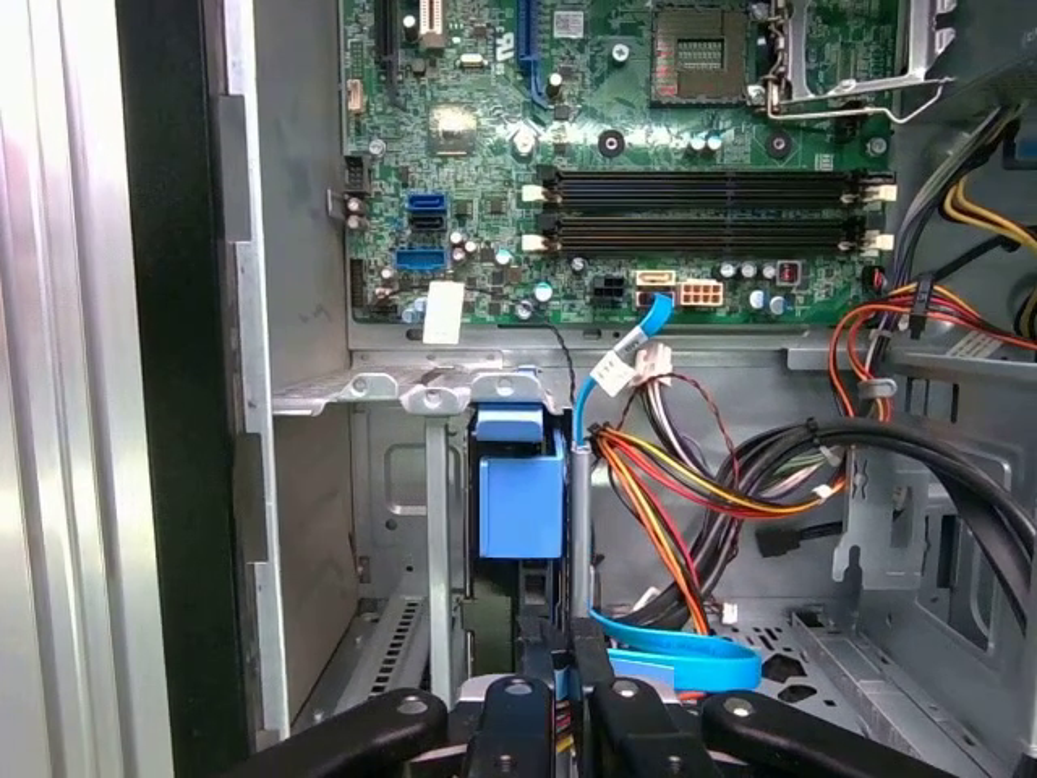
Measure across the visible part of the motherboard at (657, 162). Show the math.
Physical size ~ 24.4 cm
Edges: (345, 162), (887, 162)
Size in pixels = 887 - 345 = 542 px
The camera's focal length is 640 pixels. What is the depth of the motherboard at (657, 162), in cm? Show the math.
Distance = focal length * physical size / size in pixels = 640 * 24.4 / 542 = 28.8 cm
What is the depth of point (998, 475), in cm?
21.8
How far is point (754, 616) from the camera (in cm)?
33.0
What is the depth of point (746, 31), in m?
0.280
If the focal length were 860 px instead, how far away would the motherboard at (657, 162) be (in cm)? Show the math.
Distance = focal length * physical size / size in pixels = 860 * 24.4 / 542 = 38.7 cm
